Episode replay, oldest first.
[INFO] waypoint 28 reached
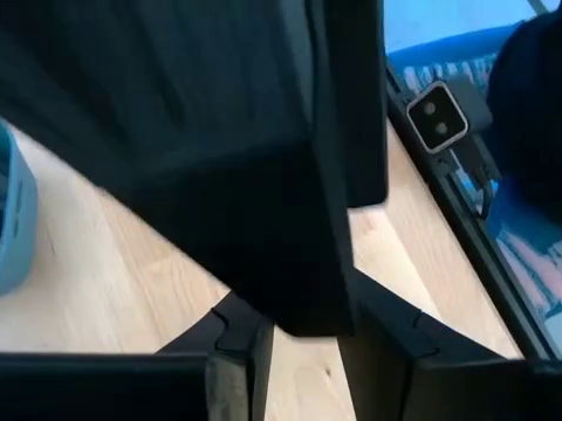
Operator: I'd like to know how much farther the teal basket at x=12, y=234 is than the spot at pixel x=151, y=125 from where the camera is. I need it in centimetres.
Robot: roughly 15.4 cm
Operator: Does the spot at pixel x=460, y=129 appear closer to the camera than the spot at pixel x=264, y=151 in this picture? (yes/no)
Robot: no
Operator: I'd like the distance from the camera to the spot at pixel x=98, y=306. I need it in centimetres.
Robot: roughly 23.0 cm
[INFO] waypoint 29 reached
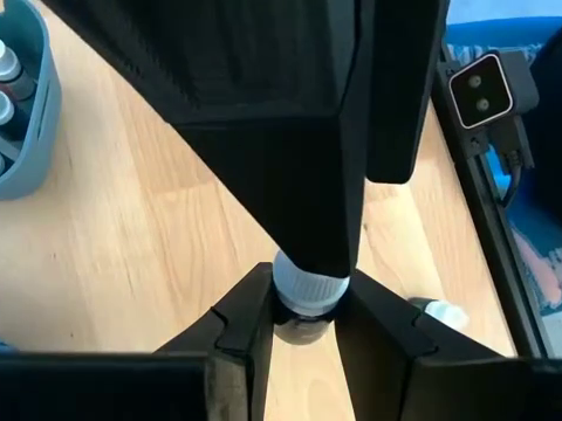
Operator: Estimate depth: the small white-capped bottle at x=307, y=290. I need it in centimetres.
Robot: roughly 8.0 cm
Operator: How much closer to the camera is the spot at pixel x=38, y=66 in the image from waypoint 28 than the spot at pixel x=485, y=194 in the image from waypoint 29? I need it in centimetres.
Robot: 27.5 cm
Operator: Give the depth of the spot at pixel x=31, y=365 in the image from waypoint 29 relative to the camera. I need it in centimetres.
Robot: roughly 3.4 cm
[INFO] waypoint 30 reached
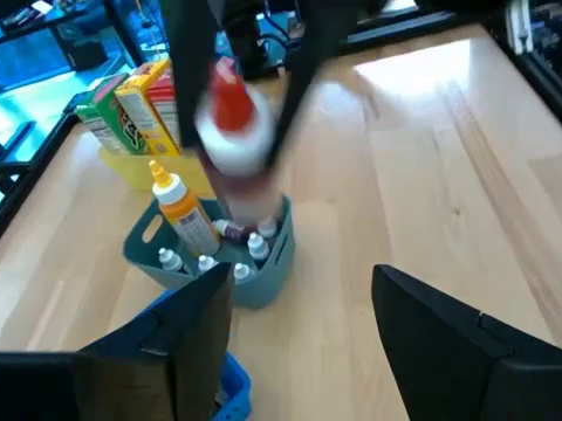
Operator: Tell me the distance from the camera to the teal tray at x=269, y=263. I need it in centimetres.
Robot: roughly 31.2 cm
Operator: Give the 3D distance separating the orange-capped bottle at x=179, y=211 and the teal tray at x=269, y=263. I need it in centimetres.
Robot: roughly 9.9 cm
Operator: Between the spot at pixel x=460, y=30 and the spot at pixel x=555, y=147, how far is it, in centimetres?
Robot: roughly 28.7 cm
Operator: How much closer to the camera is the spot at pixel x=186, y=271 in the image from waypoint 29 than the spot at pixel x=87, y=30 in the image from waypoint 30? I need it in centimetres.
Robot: 244.5 cm
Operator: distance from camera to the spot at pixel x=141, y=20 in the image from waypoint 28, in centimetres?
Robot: roughly 3.4 cm
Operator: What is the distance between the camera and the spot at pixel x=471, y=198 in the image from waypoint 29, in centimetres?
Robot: roughly 31.2 cm
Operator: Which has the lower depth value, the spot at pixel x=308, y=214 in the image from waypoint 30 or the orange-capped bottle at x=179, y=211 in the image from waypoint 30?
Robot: the orange-capped bottle at x=179, y=211 in the image from waypoint 30
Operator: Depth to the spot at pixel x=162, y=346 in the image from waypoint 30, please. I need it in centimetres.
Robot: roughly 6.0 cm
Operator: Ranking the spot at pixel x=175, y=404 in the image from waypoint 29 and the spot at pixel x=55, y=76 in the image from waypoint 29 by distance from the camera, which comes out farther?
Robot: the spot at pixel x=55, y=76 in the image from waypoint 29
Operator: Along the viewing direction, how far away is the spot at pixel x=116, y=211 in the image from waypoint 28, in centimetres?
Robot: roughly 24.9 cm
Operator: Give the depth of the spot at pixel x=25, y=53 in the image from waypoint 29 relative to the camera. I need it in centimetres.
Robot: roughly 22.4 cm
